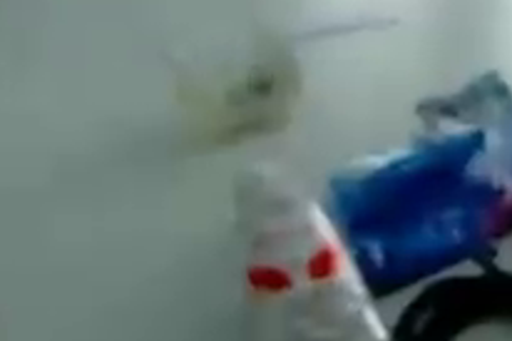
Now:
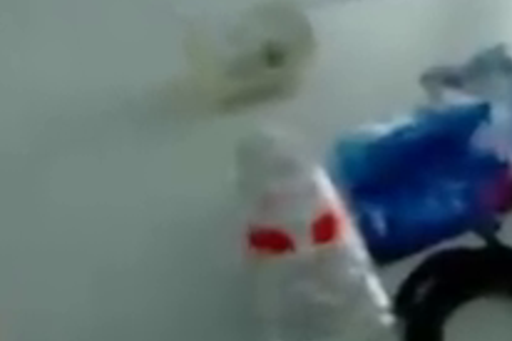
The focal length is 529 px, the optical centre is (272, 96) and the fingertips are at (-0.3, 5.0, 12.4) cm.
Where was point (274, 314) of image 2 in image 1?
out of view
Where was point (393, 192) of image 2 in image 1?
[390, 225]
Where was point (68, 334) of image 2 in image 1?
out of view
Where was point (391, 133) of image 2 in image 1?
[387, 165]
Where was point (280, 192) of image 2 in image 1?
[276, 230]
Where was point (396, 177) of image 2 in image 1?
[392, 210]
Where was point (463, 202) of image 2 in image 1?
[460, 231]
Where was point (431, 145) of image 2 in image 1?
[427, 176]
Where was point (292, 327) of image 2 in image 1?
out of view
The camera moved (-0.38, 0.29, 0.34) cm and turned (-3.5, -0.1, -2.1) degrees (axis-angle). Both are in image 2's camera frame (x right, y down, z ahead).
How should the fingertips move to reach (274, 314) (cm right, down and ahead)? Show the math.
In image 1: out of view, so can't triangulate
Estimated depth ≈ 21.5 cm
Right of the camera ≈ 0.1 cm
Down from the camera ≈ 9.4 cm
From the fingertips = (right, down, depth) - fingertips = (0.1, 9.4, 21.5) - (-0.3, 5.0, 12.4) = (0.4, 4.4, 9.1) cm
Would the fingertips close on that exact spot? no
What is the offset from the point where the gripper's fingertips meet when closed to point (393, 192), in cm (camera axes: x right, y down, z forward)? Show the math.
In image 1: (390, 225)
Lens distortion: small
Without the rotation = (390, 225) rotated by (3.5, 0.1, 2.1) degrees = (385, 195)
Parallax in x = 385 - 393 = -8 px, too small to triangulate
Estimated depth ≈ 29.9 cm
Right of the camera ≈ 7.1 cm
Down from the camera ≈ 5.6 cm
From the fingertips = (right, down, depth) - fingertips = (7.1, 5.6, 29.9) - (-0.3, 5.0, 12.4) = (7.4, 0.6, 17.5) cm
Would the fingertips close on that exact spot? no
